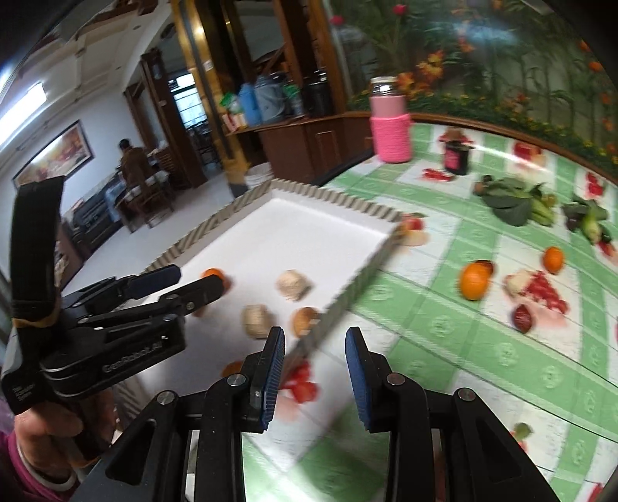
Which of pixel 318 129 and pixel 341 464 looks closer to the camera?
pixel 341 464

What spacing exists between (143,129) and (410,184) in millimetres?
4898

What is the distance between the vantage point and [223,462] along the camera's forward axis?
4.3cm

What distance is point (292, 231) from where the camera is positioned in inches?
12.13

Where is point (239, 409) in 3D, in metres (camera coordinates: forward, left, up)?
(0.066, 0.023, -0.044)

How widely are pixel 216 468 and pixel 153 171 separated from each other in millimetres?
3389

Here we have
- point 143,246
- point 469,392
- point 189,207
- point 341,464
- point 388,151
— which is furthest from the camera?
point 189,207

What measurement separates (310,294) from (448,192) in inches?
11.25

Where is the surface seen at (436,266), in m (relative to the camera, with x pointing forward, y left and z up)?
(0.228, -0.133, 0.009)

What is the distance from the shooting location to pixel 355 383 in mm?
88

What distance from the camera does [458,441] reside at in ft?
0.154

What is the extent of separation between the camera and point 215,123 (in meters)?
1.732

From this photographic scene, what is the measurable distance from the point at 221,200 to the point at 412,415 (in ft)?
9.099

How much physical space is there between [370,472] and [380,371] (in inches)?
3.90

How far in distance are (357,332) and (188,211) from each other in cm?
294.5

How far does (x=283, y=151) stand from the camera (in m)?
1.459

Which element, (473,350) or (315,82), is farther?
(315,82)

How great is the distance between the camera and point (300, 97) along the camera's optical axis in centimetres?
121.4

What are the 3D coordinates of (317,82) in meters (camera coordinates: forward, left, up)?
(1.063, -0.038, 1.130)

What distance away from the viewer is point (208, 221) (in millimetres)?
301

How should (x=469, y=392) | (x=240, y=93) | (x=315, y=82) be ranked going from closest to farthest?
(x=469, y=392)
(x=315, y=82)
(x=240, y=93)

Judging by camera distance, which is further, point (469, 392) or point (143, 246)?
point (143, 246)

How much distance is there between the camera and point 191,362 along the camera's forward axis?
0.198 m
